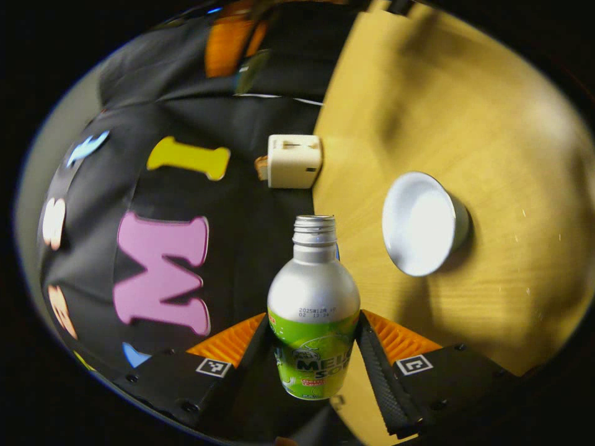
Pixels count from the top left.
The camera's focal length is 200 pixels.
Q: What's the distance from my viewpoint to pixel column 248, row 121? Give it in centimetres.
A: 57.5
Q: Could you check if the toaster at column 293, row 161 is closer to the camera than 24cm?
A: No
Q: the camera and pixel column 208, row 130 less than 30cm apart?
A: No
